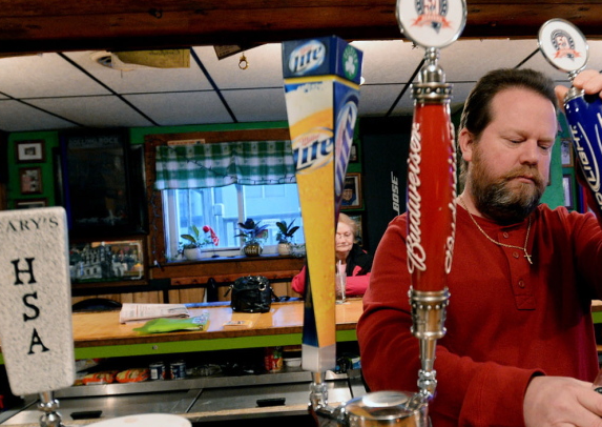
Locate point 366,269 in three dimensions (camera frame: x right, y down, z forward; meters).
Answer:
(0.55, 0.46, 4.34)

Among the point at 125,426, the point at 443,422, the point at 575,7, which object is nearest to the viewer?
the point at 125,426

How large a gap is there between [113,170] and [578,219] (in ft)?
17.4

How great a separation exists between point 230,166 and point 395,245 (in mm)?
4988

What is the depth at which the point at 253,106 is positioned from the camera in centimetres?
529

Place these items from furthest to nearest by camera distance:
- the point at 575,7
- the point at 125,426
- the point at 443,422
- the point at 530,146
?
the point at 575,7 → the point at 530,146 → the point at 443,422 → the point at 125,426

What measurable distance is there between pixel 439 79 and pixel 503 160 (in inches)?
33.3

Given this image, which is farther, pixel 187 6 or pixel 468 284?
pixel 187 6

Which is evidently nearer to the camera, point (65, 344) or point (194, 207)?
point (65, 344)

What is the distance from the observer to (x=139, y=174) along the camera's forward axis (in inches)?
235

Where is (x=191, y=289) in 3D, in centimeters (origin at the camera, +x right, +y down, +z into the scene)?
(-114, 82, 586)

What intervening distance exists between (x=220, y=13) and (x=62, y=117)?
442 cm

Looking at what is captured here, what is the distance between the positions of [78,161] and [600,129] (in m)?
6.01

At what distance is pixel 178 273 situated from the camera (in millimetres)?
5933

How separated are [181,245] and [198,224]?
328 millimetres

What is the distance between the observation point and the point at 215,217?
6307 mm

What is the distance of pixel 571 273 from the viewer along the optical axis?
4.09 feet

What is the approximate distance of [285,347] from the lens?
105 inches

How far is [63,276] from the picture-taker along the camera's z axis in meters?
0.43

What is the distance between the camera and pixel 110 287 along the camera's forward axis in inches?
228

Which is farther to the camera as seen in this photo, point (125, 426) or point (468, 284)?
point (468, 284)

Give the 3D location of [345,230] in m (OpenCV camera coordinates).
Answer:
(0.33, 0.13, 3.85)

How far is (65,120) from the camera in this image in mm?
5533
